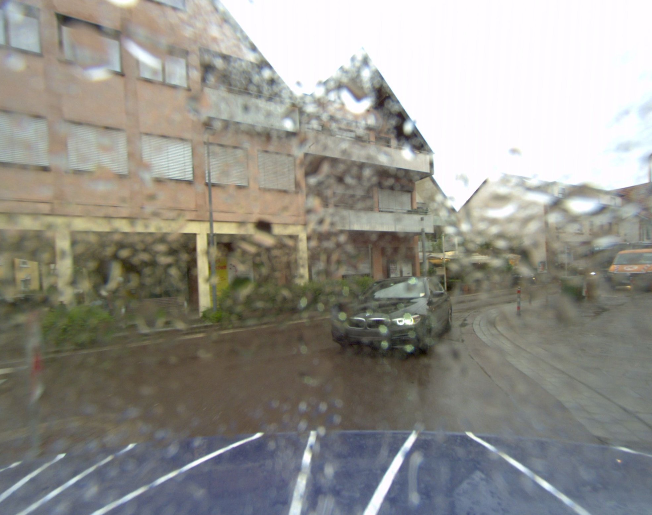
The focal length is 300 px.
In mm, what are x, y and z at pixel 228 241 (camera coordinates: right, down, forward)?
(-4099, -659, 12495)

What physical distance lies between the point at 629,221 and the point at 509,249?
71.6 feet

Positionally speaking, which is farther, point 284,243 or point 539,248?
point 539,248

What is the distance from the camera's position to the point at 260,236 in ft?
38.7

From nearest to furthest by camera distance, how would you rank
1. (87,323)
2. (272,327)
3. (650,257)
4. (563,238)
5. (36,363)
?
(36,363), (87,323), (272,327), (650,257), (563,238)

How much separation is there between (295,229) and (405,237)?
29.2 feet

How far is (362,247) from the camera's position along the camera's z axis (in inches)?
687

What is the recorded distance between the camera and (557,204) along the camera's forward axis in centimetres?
2708

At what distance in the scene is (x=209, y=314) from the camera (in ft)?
32.8

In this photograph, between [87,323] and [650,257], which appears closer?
[87,323]

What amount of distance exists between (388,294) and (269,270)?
895cm

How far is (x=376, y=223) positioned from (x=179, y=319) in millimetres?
10428

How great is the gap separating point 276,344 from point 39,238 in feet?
27.9

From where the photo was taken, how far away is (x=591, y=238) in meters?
31.3

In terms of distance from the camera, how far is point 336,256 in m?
16.6

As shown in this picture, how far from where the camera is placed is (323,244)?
53.8 feet

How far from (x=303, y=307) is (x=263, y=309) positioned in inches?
65.4

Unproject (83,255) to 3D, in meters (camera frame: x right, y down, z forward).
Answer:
(-12.14, -0.11, 14.67)

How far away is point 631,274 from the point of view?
1705cm

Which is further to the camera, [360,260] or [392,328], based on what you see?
[360,260]

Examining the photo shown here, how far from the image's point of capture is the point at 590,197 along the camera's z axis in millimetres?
31712

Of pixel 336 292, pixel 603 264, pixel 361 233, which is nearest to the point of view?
pixel 336 292

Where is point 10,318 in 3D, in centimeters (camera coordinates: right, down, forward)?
(-1210, 233, 1097)
